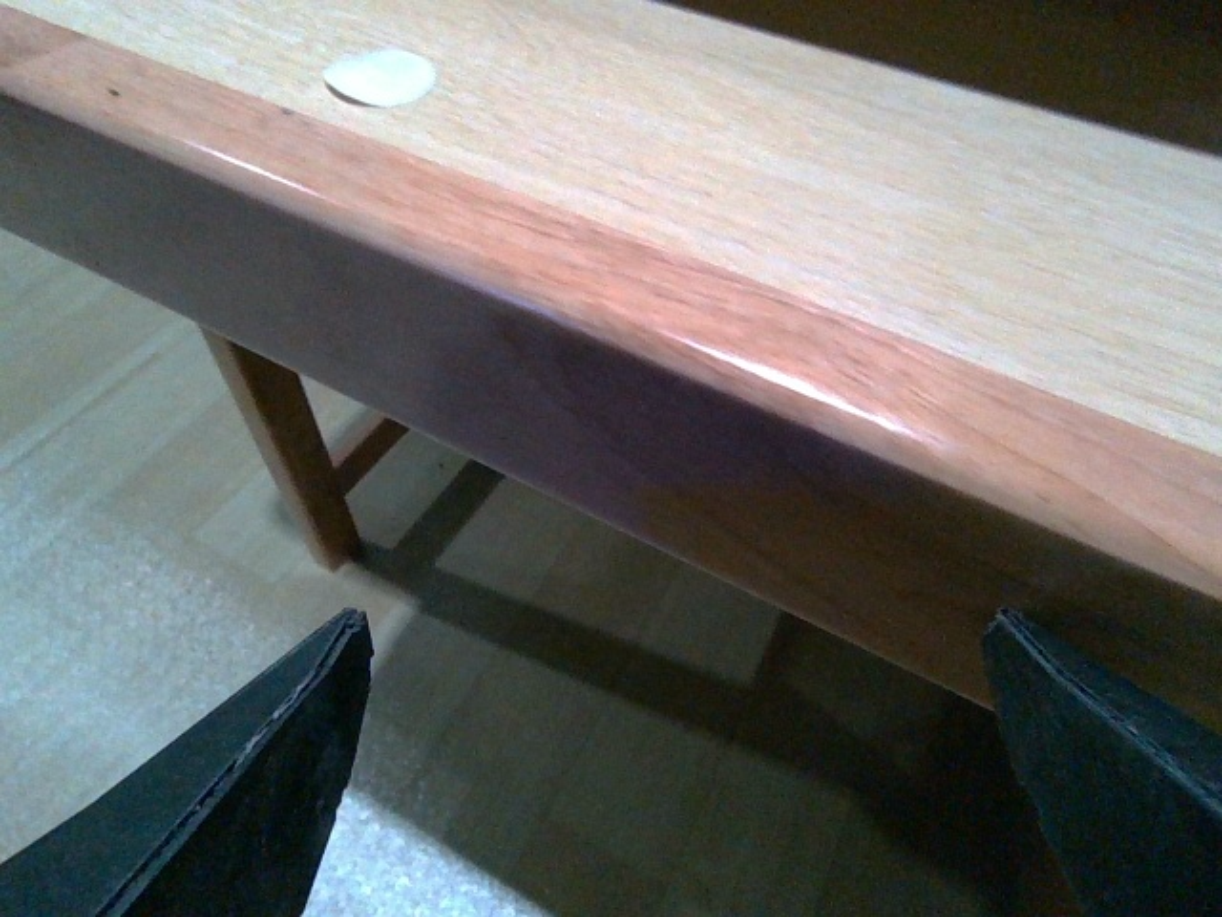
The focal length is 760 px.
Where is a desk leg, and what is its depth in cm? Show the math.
Location: (270, 392)
Endpoints: (261, 452), (315, 425)
Span in pixels = √((315 - 261)² + (452 - 425)²) = 60 px
Real span ≈ 5.5 cm
Distance from the camera = focal length · real span / span in pixels = 760 · 5.5 / 60 = 69.7 cm
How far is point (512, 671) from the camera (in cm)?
81.5
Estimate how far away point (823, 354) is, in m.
0.099
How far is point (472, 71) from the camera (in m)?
0.182
